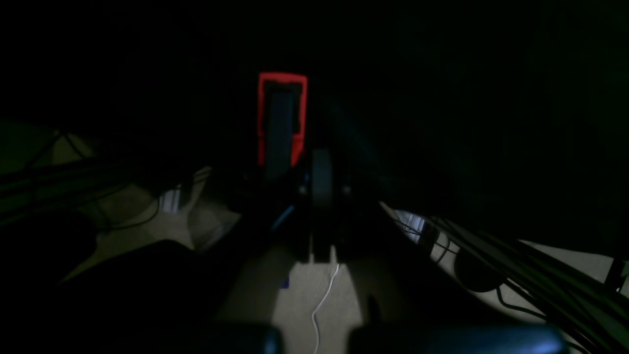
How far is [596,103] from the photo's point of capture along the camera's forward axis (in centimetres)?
17.2

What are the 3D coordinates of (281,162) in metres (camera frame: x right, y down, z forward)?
(-0.019, -0.009, 0.131)

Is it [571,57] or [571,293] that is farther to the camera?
[571,293]

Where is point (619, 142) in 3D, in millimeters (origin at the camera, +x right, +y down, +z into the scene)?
(206, -26, 179)

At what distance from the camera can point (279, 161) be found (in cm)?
13.1

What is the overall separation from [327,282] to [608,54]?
971mm

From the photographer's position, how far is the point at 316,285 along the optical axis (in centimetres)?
100.5

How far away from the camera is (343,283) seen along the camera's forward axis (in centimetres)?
100.8

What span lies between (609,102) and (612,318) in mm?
331

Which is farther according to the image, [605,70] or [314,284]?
[314,284]

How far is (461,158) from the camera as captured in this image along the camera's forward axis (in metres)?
0.173

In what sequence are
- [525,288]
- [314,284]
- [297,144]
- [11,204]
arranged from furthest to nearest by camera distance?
1. [314,284]
2. [525,288]
3. [11,204]
4. [297,144]

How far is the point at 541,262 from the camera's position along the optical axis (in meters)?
0.437

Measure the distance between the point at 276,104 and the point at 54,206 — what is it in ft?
1.533

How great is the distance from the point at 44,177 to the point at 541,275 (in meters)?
0.776

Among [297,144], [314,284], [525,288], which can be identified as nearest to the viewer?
[297,144]

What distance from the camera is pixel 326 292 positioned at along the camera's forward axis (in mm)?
1011

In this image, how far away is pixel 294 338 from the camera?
1.038 meters

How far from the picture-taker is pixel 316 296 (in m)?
1.012

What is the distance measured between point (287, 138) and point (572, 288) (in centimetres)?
48.7

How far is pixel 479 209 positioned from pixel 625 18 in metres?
0.151

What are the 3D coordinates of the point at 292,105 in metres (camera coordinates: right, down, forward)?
(-0.014, -0.038, 0.137)

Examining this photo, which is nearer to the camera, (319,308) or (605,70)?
(605,70)
